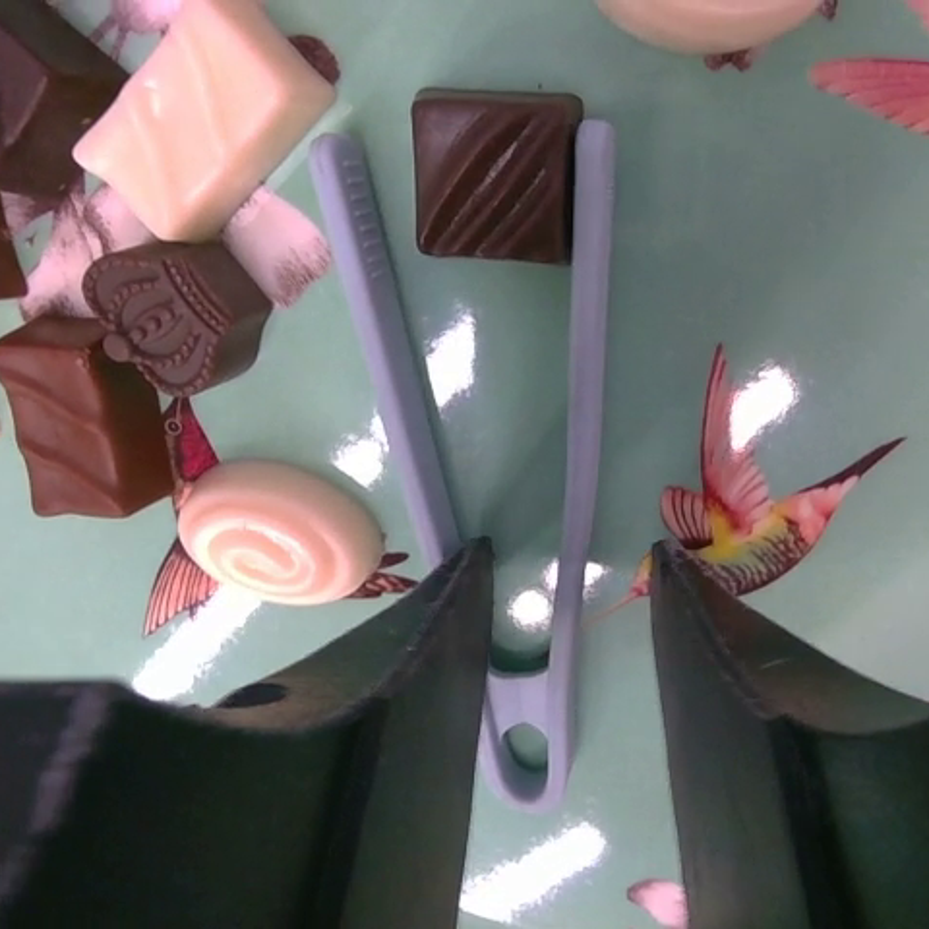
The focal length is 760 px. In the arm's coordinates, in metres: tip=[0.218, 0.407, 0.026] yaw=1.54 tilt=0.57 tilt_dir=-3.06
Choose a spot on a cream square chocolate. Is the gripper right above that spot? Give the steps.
Cream square chocolate: at (225, 97)
Where the gripper would land: (570, 547)
Gap right in the picture ≈ -0.050 m
Gap up in the picture ≈ 0.081 m
Picture right, in the arm's axes = (cos(yaw), sin(yaw)) = (cos(1.54), sin(1.54)) = (0.031, 1.000)
Picture up, in the arm's axes = (-sin(yaw), cos(yaw)) = (-1.000, 0.031)
Move = gap right × picture right + gap up × picture up = -0.050 × (0.031, 1.000) + 0.081 × (-1.000, 0.031) = (-0.083, -0.047) m
New position = tip + move = (0.218, 0.407) + (-0.083, -0.047) = (0.135, 0.360) m
Distance to move = √((-0.083)² + (-0.047)²) = 0.095 m
Lined up (within 0.02 m)? 0.095 ≥ 0.02, so no
